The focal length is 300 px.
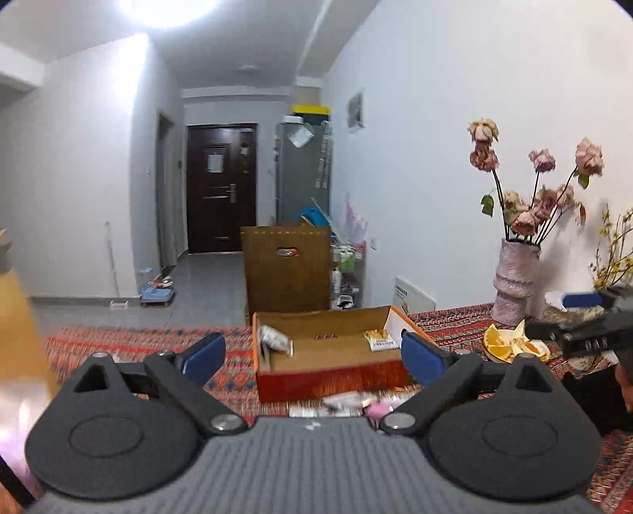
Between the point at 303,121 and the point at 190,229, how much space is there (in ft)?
8.621

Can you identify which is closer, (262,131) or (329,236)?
(329,236)

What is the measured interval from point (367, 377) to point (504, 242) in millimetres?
545

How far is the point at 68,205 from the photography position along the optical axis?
2.048m

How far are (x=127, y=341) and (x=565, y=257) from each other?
114.7cm

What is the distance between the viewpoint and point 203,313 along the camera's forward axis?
2451mm

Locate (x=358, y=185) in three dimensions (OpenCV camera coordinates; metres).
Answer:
(0.340, -0.610, 2.254)

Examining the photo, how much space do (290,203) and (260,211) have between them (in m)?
1.769

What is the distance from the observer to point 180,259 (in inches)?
165.54

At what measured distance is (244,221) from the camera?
15.228 feet

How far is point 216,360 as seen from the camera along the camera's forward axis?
12.5cm

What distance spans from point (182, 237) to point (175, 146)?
4.648ft

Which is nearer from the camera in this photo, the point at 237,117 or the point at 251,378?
the point at 251,378

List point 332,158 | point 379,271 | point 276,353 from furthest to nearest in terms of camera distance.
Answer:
point 332,158
point 379,271
point 276,353

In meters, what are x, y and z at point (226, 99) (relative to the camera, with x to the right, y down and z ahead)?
(-1.385, -2.565, 3.963)

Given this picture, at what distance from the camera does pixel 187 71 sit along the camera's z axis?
303.0 centimetres

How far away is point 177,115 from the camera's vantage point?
11.636ft

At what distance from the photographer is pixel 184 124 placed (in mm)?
3984

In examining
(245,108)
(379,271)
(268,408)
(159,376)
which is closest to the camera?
(159,376)

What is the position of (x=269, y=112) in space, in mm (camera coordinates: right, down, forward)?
(-722, -2387, 4218)

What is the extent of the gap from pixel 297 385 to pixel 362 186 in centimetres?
195.1

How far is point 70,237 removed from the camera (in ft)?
6.971

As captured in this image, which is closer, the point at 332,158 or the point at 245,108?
the point at 332,158
